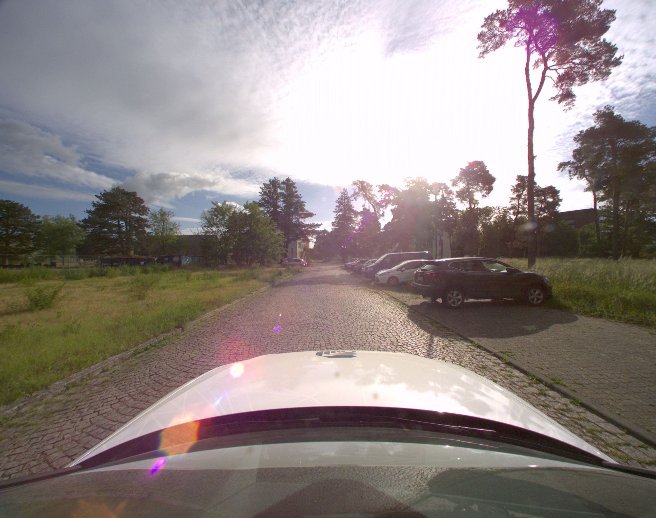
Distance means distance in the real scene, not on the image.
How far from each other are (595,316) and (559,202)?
63.1 meters

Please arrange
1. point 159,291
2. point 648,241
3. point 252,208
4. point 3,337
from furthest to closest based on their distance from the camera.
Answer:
point 648,241 > point 252,208 > point 159,291 > point 3,337

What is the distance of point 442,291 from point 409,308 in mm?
1140

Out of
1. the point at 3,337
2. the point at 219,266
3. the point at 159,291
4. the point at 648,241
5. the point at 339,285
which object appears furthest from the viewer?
the point at 648,241

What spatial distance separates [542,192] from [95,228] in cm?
9851

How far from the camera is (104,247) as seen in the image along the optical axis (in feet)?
175

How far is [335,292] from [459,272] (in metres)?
5.24

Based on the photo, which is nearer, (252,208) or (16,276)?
(16,276)

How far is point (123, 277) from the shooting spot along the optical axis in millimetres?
18646

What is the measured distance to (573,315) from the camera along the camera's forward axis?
6.50 metres

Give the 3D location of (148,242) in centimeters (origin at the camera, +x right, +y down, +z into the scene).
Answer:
(-4530, -354, 6032)

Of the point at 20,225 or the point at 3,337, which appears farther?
the point at 20,225

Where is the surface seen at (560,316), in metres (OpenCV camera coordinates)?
(5.94, 1.50, 6.39)

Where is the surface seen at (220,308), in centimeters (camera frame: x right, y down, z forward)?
(-357, 159, 778)

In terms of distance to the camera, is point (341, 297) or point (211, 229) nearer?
point (341, 297)

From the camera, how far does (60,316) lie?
6562mm

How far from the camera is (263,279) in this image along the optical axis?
15.8 meters

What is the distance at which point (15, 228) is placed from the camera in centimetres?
5958

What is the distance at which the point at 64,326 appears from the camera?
17.5 feet

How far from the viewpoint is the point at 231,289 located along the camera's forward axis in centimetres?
1166

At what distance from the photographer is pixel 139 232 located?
61380 millimetres

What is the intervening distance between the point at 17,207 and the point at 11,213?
1740mm

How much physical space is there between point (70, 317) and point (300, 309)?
5.94 m
